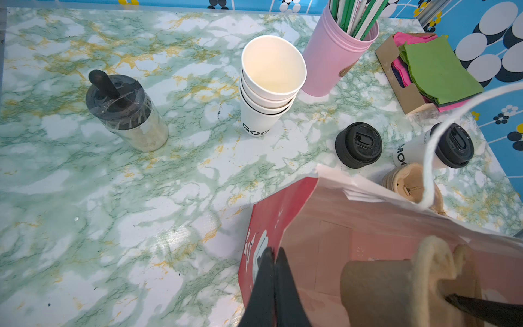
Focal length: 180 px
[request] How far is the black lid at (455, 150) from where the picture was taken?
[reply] 34.3 centimetres
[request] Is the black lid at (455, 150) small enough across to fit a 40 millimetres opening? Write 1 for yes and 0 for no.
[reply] 0
